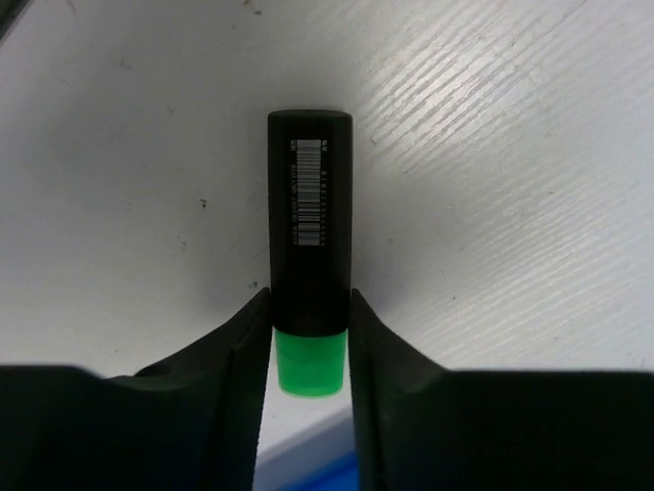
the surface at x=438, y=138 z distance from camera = 12 cm.
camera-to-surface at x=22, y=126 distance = 12 cm.
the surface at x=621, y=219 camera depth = 14 cm.
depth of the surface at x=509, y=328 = 16 cm.
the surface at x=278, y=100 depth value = 11 cm.
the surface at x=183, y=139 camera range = 12 cm.
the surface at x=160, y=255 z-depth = 14 cm.
